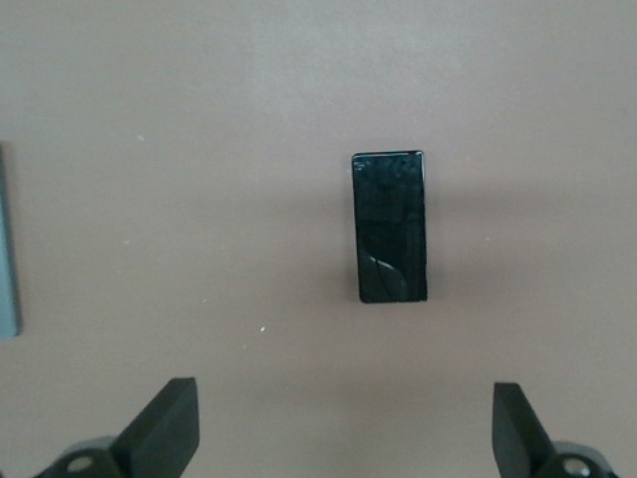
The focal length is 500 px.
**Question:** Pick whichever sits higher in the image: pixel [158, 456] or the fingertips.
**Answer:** the fingertips

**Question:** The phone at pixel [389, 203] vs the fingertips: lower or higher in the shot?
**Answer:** higher

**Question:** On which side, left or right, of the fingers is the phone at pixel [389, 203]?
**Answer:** right

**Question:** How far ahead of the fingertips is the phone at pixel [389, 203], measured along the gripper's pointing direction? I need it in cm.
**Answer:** 35.5

